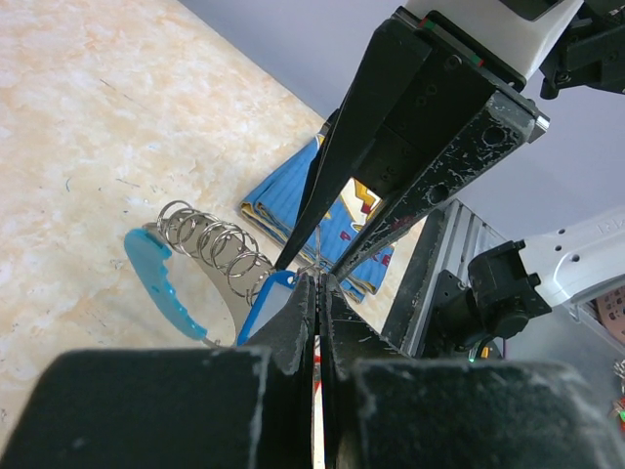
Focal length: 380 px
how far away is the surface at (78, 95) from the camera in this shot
44.3 centimetres or so.
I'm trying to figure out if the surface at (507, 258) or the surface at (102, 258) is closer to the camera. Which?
The surface at (102, 258) is nearer the lens.
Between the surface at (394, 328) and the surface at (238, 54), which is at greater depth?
I think the surface at (238, 54).
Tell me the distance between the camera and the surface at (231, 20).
72.7 centimetres or so.
